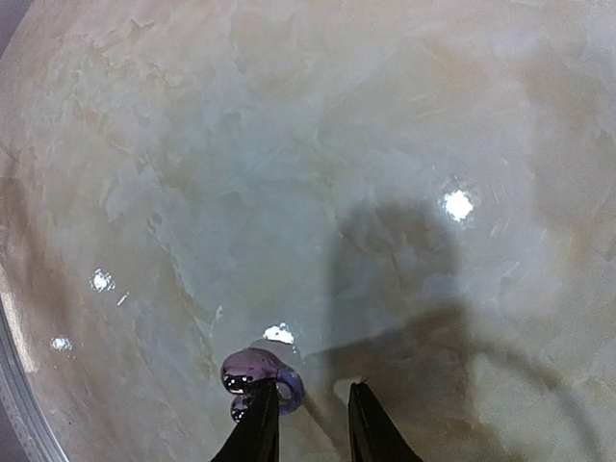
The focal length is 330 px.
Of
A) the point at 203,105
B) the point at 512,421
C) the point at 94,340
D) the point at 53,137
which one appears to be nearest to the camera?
the point at 512,421

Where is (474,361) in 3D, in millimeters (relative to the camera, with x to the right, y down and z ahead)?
(49, 39, 84)

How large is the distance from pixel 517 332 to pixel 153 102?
16.8 cm

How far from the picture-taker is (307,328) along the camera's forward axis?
0.103 meters

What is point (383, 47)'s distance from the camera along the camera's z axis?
0.097m

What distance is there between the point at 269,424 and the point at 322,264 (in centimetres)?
5.0

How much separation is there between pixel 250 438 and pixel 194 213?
0.273 feet

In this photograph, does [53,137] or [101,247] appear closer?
[101,247]

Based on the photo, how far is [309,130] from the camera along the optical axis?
0.344 feet

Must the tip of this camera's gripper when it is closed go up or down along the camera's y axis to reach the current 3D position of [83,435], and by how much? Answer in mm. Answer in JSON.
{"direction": "down", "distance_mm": 85}

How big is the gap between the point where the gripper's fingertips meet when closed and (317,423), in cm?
1.6

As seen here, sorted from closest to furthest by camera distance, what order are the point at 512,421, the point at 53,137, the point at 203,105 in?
the point at 512,421
the point at 203,105
the point at 53,137

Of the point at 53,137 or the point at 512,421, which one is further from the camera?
the point at 53,137

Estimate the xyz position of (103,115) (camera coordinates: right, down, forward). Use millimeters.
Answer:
(-111, -62, 146)

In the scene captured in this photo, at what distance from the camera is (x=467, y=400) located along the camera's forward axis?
84mm

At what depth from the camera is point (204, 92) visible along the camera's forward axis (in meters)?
0.121

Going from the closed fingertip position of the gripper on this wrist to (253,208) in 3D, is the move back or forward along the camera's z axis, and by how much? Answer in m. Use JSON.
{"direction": "forward", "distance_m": 0.018}

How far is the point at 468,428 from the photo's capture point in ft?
0.272

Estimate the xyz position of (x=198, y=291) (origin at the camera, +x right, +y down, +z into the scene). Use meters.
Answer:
(-0.042, 0.023, 0.118)

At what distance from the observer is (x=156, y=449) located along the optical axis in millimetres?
127

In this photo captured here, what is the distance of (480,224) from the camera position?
0.086m

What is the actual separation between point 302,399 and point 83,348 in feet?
0.439

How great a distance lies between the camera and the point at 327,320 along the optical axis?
10.0 centimetres

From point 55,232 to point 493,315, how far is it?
0.224m

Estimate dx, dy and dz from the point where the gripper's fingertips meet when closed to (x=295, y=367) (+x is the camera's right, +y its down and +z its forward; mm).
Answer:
(-6, -7, 10)

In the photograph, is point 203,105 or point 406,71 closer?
point 406,71
